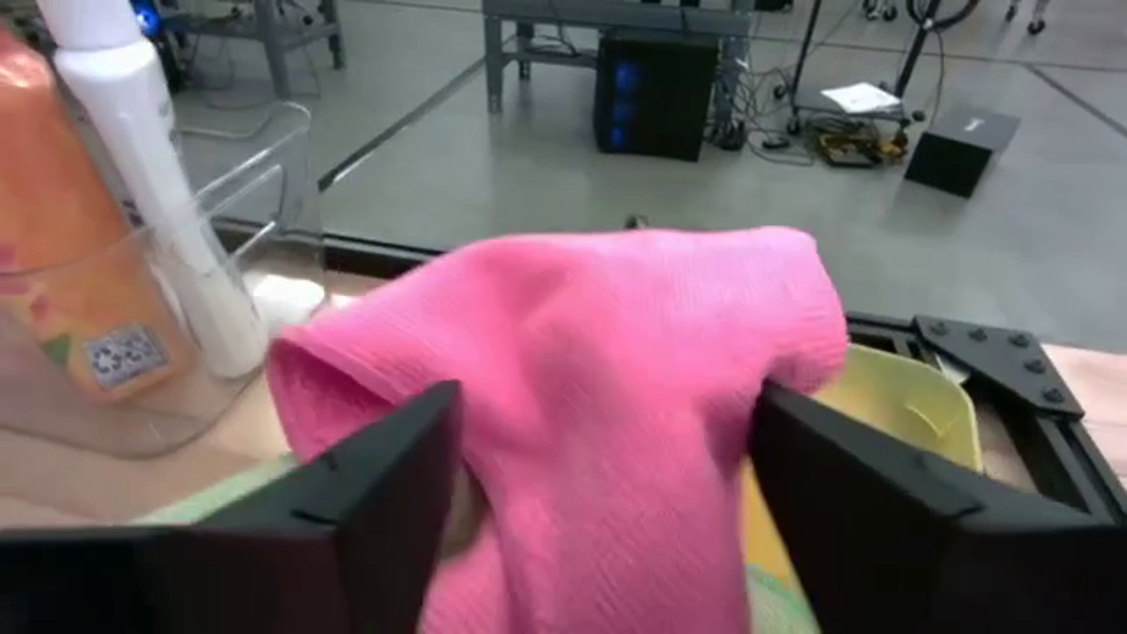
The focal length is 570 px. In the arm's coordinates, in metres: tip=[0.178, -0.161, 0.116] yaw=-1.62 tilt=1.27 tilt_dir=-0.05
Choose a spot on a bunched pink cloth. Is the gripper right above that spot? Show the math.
Bunched pink cloth: at (581, 368)
Spot straight below the gripper: (615, 407)
Offset right in the picture ≈ -0.006 m
Offset up in the picture ≈ 0.000 m
Picture right, in the arm's axes = (cos(yaw), sin(yaw)) = (cos(-1.62), sin(-1.62)) = (-0.049, -0.999)
Picture up, in the arm's axes = (-sin(yaw), cos(yaw)) = (0.999, -0.049)
Move = offset right × picture right + offset up × picture up = -0.006 × (-0.049, -0.999) + 0.000 × (0.999, -0.049) = (0.000, 0.006) m
Target = tip + move = (0.178, -0.161) + (0.000, 0.006) = (0.178, -0.155) m
Distance to move = √(0.000² + 0.006²) = 0.006 m
Lined up (within 0.02 m)? 0.006 < 0.02, so yes
